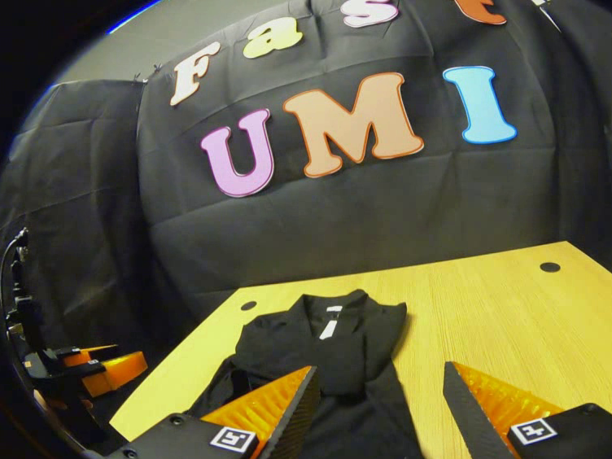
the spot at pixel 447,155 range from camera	26.3 inches
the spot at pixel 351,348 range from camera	16.3 inches
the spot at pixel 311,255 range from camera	35.7 inches
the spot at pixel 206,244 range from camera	41.8 inches
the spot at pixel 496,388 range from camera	3.0 inches
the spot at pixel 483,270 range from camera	22.2 inches
